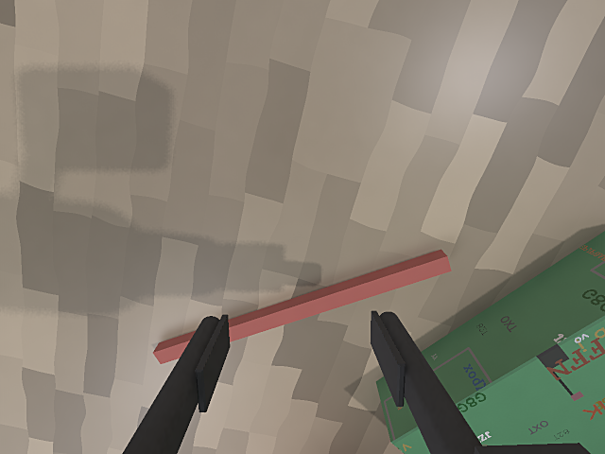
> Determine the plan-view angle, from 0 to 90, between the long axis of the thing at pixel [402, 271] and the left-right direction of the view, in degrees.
21 deg.
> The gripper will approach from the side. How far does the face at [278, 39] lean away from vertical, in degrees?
90 deg.
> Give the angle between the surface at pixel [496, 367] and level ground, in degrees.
90 deg.
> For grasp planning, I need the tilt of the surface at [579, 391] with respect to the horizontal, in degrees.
0 deg.
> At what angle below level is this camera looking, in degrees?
69 deg.
